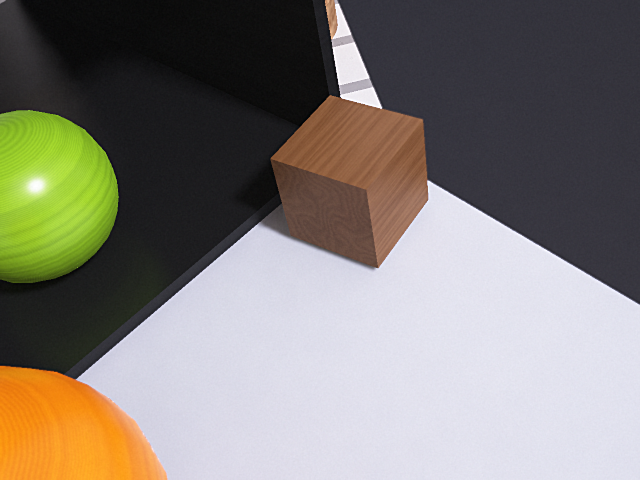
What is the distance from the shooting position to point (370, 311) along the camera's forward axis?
25.6 cm

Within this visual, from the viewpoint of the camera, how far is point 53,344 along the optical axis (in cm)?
25.7

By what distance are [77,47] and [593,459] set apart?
31.6 cm

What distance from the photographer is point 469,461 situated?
0.214m

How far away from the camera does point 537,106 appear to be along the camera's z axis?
1339 mm

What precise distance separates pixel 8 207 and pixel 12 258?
18 mm

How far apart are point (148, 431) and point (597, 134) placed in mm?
1174

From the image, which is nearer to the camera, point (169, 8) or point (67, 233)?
point (67, 233)

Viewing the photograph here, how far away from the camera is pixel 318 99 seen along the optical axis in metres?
0.296

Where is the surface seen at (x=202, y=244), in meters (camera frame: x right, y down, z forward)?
(-0.043, 0.002, 0.279)

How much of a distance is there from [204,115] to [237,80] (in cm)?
2.1

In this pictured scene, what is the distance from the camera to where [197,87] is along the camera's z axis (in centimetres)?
35.0

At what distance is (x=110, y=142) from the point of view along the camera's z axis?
0.331 m

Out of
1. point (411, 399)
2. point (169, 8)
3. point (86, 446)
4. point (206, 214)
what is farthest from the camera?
point (169, 8)

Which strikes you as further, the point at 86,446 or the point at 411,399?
the point at 411,399

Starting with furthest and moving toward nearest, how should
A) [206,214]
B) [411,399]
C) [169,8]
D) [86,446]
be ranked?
[169,8] → [206,214] → [411,399] → [86,446]

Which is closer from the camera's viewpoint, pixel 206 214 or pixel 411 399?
pixel 411 399

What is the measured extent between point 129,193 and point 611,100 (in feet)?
3.905

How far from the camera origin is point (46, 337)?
0.260m

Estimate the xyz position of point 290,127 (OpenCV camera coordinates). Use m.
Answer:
(-0.012, -0.047, 0.319)

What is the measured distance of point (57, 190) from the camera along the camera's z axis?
244 millimetres

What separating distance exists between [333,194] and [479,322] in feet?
0.207

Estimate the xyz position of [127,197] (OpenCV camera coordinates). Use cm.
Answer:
(-7.7, -1.7, 30.4)
